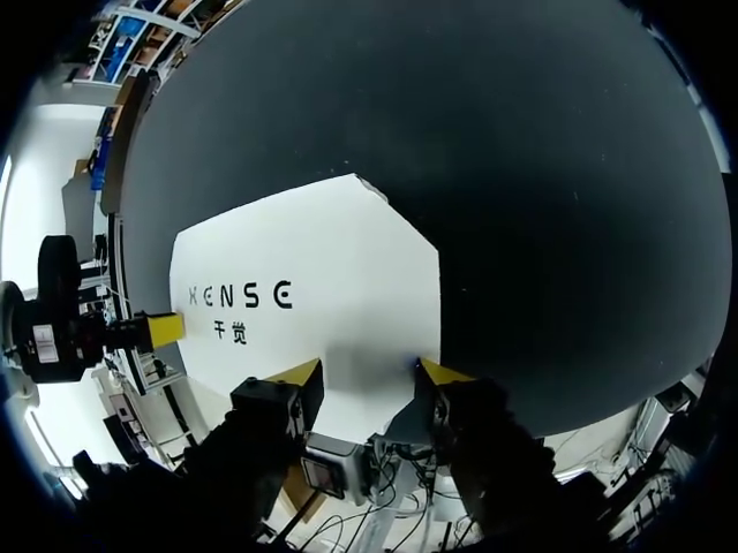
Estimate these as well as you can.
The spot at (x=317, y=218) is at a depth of 12.3 cm.
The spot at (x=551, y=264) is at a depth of 11.4 cm.
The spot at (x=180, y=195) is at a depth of 24.0 cm.
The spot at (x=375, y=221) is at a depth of 11.3 cm.
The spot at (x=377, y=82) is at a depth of 13.8 cm.
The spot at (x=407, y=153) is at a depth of 13.8 cm.
